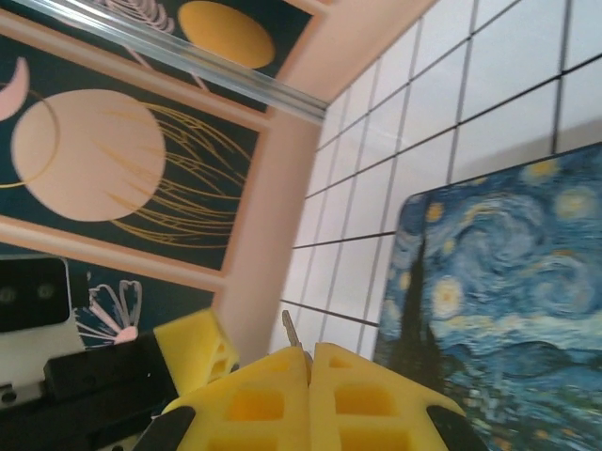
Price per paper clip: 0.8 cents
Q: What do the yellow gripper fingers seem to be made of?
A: They seem to be made of plastic.
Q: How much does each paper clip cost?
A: 0.8 cents
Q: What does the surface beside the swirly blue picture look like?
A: It is white with a grid of dark lines, like square tiles.
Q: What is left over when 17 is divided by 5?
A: The remainder is 2.
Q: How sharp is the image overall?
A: Somewhat soft and grainy
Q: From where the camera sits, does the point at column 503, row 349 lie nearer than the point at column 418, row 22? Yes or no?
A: Yes
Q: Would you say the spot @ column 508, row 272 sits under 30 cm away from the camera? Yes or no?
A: Yes
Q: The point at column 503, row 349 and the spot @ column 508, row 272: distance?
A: ~3.4 cm
